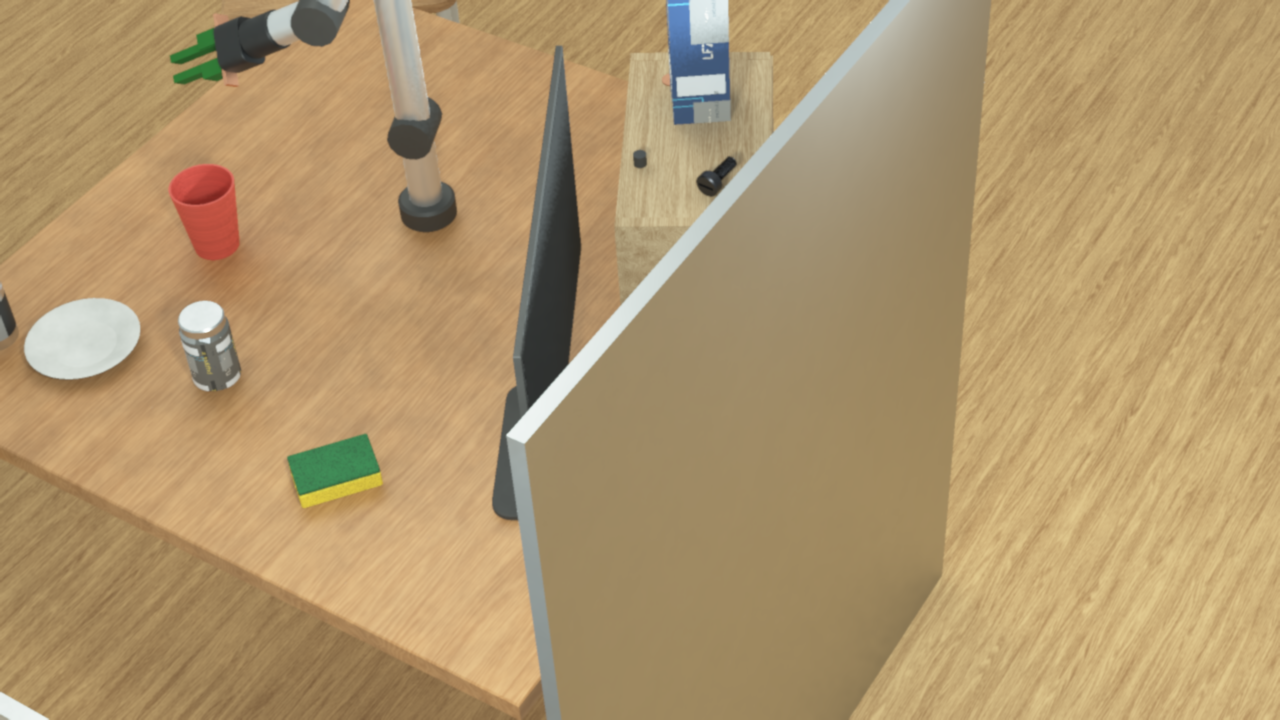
(1) Quick sanity check: the sponge at (334, 470) more than 5 meters out from the camera? Write 1 for yes and 0 for no.
Solution: 0
(2) What is the depth value of the plate at (82, 338)?
Solution: 2.68 meters
(3) Please tell me the depth of the bolt at (715, 177) as seen from the camera.
Solution: 2.44 meters
(4) Is the jar at (209, 346) less than 3 meters from the camera? Write 1 for yes and 0 for no.
Solution: 1
(5) How far away from the viewer does pixel (194, 201) sit?
Solution: 2.78 meters
(6) What's the length of the vector from the sponge at (334, 470) to the jar at (209, 346)?
Solution: 0.24 meters
(7) Report the depth value at pixel (726, 82).
Solution: 2.51 meters
